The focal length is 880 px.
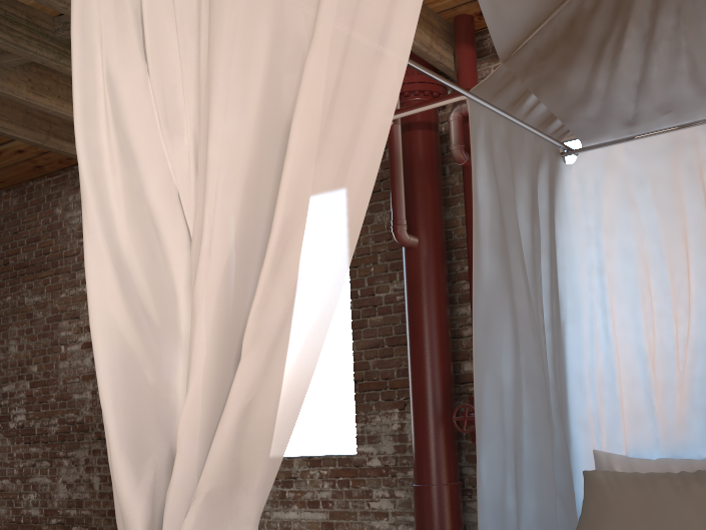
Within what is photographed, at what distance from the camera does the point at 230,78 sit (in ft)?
4.57

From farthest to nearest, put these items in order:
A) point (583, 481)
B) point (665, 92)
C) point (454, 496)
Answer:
point (454, 496) → point (583, 481) → point (665, 92)

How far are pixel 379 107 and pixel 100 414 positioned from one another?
6314 mm

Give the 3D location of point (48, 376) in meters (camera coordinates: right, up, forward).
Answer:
(-2.55, -0.94, 7.59)

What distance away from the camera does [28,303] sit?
25.9ft

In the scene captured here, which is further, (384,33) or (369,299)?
(369,299)

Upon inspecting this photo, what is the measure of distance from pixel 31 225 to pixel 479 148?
236 inches

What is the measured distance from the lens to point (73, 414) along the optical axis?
7339mm

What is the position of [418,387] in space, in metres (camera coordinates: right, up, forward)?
(0.37, -0.69, 4.93)

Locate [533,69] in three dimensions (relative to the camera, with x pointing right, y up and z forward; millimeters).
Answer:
(596, 647, 2928)

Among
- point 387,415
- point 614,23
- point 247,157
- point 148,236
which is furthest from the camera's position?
point 387,415

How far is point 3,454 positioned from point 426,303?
4.72 meters

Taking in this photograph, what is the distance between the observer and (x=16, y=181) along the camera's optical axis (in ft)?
26.5

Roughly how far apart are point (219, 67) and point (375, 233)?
426 cm

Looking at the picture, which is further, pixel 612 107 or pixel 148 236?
pixel 612 107

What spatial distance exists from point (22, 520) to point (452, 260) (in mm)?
4648

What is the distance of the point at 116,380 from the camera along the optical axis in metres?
1.46

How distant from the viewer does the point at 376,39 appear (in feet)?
4.22

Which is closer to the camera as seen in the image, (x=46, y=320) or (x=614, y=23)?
(x=614, y=23)

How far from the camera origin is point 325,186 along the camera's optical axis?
1305mm

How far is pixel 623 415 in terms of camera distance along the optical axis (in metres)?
3.23

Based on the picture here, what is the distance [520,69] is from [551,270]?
824 millimetres

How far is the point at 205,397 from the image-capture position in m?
1.37
